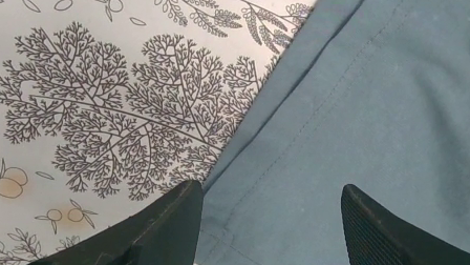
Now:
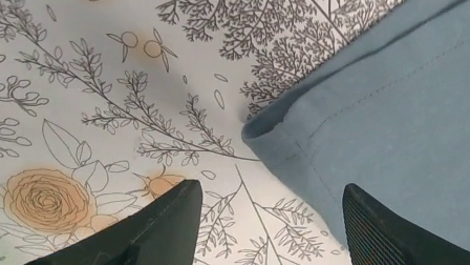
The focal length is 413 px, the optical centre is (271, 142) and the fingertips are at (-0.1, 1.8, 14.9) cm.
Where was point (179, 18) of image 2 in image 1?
[87, 184]
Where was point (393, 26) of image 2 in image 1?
[256, 117]
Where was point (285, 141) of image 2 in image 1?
[202, 237]
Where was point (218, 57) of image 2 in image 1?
[130, 201]
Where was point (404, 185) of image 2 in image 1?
[331, 236]
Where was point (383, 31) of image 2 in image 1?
[249, 124]
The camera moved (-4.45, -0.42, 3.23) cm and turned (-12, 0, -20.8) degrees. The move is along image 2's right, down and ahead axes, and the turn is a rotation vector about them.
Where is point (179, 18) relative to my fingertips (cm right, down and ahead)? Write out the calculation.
Same point in image 1: (87, 184)
Lens distortion: small
With the camera's turn undone = (87, 184) rotated by (12, 0, 20.8) degrees = (97, 30)
Shift in x = 97 − 179 = -82 px
Pixels from centre = 97 − 271 = -174 px
Depth = (focal length × move right − pixels from centre × move ahead) ÷ shift = (413 × (-4.45) − (-174) × 3.23) ÷ (-82) = (-1837.85 − (-562.02)) ÷ (-82) = -1275.83 ÷ (-82) = 15.6 cm
Right of the camera = (x − centre x) × depth ÷ focal length = (179 − 271) × 15.6 ÷ 413 = -3.5 cm
Down from the camera = (y − centre y) × depth ÷ focal length = (18 − 142) × 15.6 ÷ 413 = -4.7 cm
From the fingertips = (right, down, depth) − fingertips = (-3.5, -4.7, 15.6) − (-0.1, 1.8, 14.9) = (-3.4, -6.5, 0.7) cm
Would the fingertips close on that exact spot? no
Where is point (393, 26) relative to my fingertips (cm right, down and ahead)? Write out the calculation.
Same point in image 1: (256, 117)
Lens distortion: small
With the camera's turn undone = (256, 117) rotated by (12, 0, 20.8) degrees = (282, 26)
Shift in x = 282 − 393 = -111 px
Pixels from centre = 282 − 271 = 11 px
Depth = (focal length × move right − pixels from centre × move ahead) ÷ shift = (413 × (-4.45) − 11 × 3.23) ÷ (-111) = (-1837.85 − 35.53) ÷ (-111) = -1873.38 ÷ (-111) = 16.9 cm
Right of the camera = (x − centre x) × depth ÷ focal length = (393 − 271) × 16.9 ÷ 413 = 5.0 cm
Down from the camera = (y − centre y) × depth ÷ focal length = (26 − 142) × 16.9 ÷ 413 = -4.7 cm
From the fingertips = (right, down, depth) − fingertips = (5.0, -4.7, 16.9) − (-0.1, 1.8, 14.9) = (5.1, -6.5, 2.0) cm
Would the fingertips close on that exact spot? no
